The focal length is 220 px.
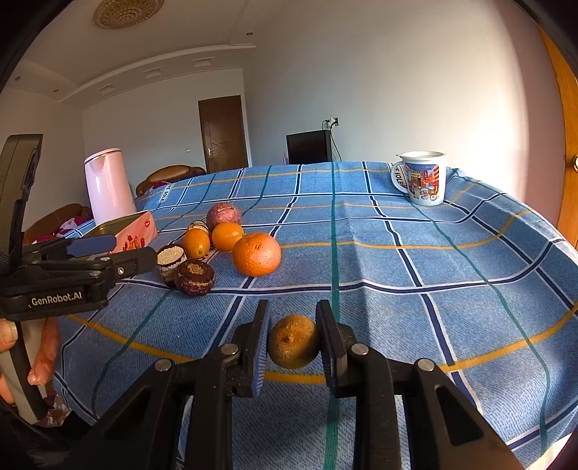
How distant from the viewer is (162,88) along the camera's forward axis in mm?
2909

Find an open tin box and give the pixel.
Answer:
(126, 226)

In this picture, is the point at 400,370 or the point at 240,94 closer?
the point at 400,370

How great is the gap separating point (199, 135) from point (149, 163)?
1136 millimetres

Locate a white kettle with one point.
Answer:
(108, 186)

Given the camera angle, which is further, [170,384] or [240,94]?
[240,94]

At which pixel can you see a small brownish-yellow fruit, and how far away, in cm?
(293, 341), 9.1 cm

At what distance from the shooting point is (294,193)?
46.3 centimetres

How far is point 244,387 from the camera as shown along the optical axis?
60 mm

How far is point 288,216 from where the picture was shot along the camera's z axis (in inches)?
14.08

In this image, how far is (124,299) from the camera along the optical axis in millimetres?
178

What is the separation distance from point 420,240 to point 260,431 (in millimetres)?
253

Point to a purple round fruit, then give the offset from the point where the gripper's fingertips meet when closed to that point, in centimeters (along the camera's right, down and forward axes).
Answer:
[223,216], offset (-8.9, -7.9, 14.7)

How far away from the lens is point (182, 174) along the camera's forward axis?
11.175 feet

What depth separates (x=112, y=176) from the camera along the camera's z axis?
409mm

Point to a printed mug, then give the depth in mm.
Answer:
(423, 177), 337 mm

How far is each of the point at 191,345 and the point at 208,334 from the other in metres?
0.015

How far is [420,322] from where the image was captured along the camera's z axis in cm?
13.2

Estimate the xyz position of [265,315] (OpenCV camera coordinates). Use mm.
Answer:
(-12, 30, 98)

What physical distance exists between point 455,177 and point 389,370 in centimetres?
48.7

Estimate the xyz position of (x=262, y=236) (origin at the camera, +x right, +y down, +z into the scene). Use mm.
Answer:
(-27, -12, 205)

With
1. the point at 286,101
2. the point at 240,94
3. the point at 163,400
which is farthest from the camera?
the point at 240,94
